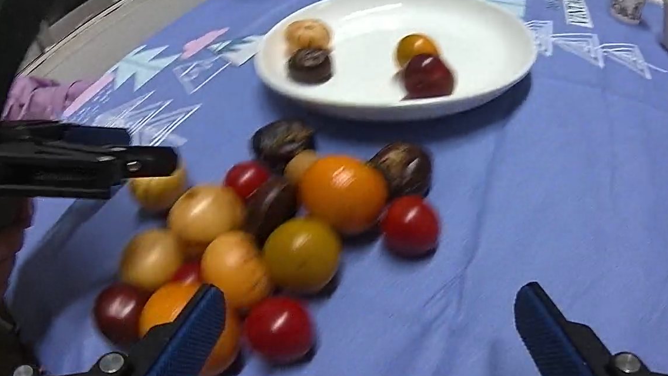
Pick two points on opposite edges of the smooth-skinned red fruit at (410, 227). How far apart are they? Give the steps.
Physical span ≈ 3.1 cm
Edges: (381, 235), (439, 220)
Span in the image = √((439 - 381)² + (235 - 220)²) = 60 px
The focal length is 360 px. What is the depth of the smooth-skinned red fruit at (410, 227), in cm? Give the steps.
Distance from the camera = focal length × physical span / span in the image = 360 × 3.1 / 60 = 18.6 cm
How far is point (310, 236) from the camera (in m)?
0.167
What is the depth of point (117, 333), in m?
0.138
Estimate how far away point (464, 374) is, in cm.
14.4
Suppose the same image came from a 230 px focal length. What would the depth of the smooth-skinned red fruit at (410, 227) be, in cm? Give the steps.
Distance from the camera = focal length × physical span / span in the image = 230 × 3.1 / 60 = 11.9 cm
